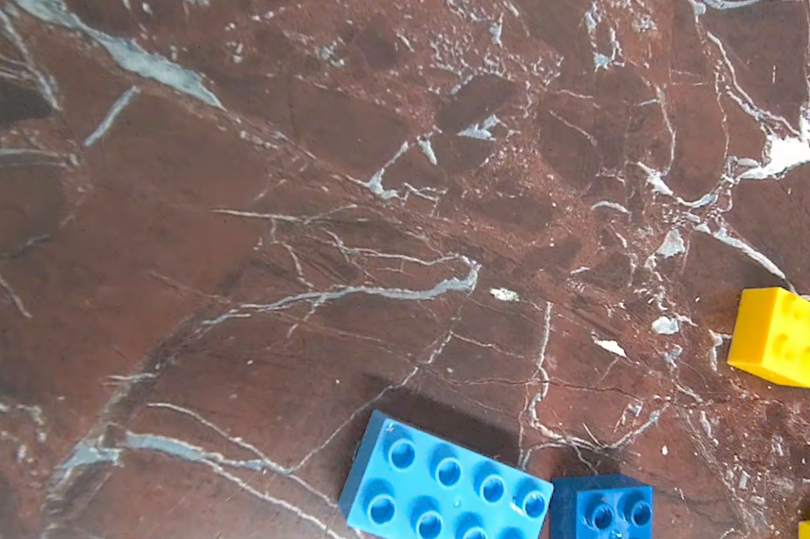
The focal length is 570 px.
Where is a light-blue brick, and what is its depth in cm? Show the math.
Pixel: (426, 494)
Endpoints: (353, 465), (538, 535)
Apparent size = √((538 - 353)² + (535 - 465)²) = 198 px
Actual size ≈ 6.6 cm
Depth = focal length · actual size / apparent size = 570 · 6.6 / 198 = 19.0 cm
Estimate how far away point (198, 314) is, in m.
0.173
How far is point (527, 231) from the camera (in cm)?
21.2
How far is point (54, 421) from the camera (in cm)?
15.9
